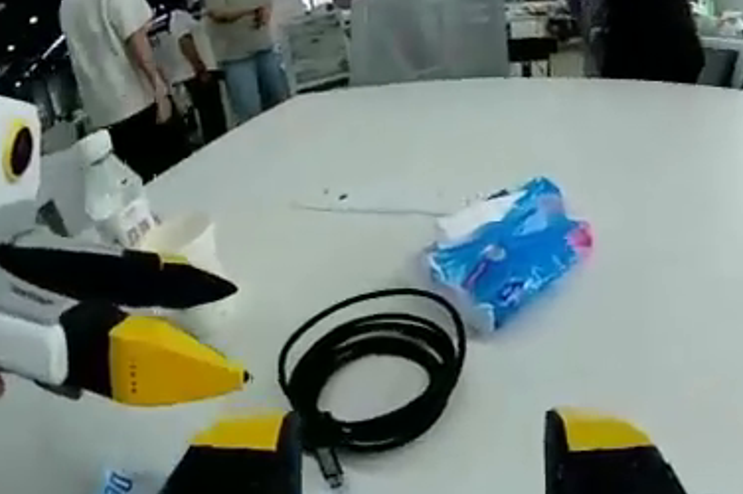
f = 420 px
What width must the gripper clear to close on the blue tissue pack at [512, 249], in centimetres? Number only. 8.3
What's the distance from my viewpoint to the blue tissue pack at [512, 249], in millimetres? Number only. 300
